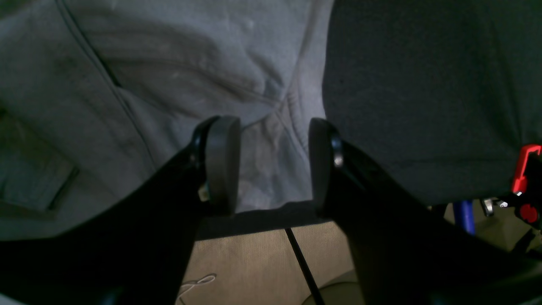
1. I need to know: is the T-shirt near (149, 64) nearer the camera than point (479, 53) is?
Yes.
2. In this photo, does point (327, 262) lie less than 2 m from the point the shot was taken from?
Yes.
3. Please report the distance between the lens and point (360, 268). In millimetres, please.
76 mm, roughly.
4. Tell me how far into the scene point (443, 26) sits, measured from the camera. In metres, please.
I'd say 0.187 m.
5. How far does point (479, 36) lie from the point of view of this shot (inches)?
Roughly 7.8 in from the viewpoint.
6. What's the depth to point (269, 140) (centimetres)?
I'd say 17.1 cm.
